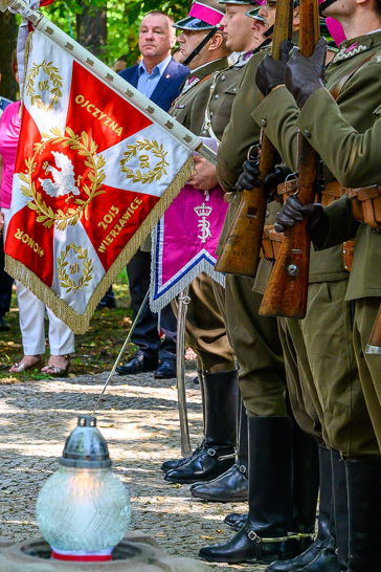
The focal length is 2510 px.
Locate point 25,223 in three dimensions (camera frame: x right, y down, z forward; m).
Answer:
(-0.83, -0.32, 12.73)

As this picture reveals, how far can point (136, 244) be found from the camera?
1257cm

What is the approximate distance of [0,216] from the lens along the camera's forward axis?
19.7 metres

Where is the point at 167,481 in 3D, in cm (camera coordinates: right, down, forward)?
(-12, 106, 1362)

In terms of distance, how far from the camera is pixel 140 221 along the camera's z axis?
1265 centimetres

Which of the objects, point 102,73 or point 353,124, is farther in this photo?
point 102,73

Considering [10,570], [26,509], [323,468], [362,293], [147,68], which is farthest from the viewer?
[147,68]

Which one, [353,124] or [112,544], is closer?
[112,544]

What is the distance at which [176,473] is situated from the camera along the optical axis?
44.6ft

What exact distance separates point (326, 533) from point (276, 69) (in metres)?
1.90

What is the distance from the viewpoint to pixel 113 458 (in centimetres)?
1443

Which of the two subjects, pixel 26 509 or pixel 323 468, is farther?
pixel 26 509

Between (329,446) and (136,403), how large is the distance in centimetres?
863

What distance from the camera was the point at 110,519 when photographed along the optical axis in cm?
560

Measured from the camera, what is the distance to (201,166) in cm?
1337

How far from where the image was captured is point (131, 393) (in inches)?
735

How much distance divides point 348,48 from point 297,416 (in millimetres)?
1830

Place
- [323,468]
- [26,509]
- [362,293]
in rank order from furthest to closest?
[26,509] > [323,468] > [362,293]

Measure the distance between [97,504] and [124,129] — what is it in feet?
23.9

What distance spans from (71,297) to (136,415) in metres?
4.58

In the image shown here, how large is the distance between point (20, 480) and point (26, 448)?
5.19 feet

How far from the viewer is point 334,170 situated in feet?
26.6

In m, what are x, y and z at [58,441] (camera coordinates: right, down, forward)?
(-0.81, 0.95, 15.42)
